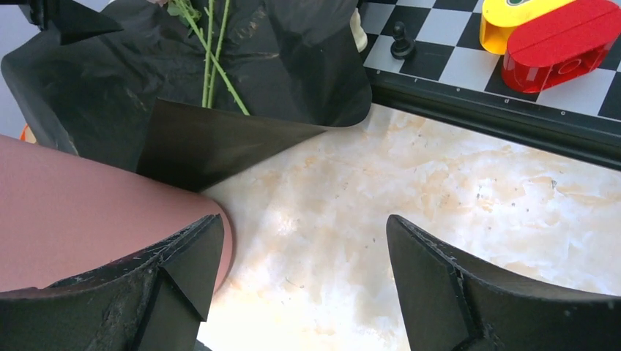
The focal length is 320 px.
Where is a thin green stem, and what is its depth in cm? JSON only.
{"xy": [212, 83], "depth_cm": 41.4}
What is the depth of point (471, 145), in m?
0.271
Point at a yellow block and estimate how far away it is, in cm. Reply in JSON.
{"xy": [501, 25], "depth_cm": 22.1}
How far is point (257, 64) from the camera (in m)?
0.402
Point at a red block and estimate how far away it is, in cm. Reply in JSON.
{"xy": [559, 45], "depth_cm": 20.1}
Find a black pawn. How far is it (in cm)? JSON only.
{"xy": [402, 47], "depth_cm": 27.2}
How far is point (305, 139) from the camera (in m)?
0.332
